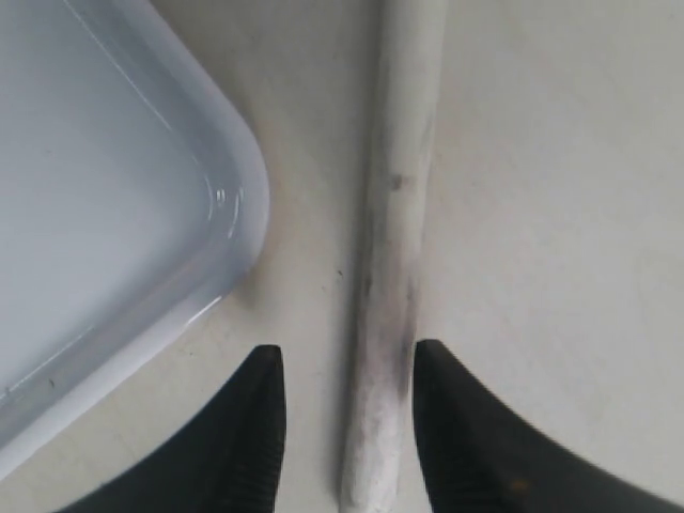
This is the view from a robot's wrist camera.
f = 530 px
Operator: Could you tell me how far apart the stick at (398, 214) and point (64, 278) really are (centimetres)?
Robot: Around 8.8 cm
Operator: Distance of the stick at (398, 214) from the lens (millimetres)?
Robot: Around 128 mm
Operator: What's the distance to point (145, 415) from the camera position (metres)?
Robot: Around 0.142 m
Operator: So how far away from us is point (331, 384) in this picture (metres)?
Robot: Around 0.136 m
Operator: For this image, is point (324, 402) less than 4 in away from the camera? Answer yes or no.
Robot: No
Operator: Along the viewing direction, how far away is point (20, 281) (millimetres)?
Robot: Around 140 mm
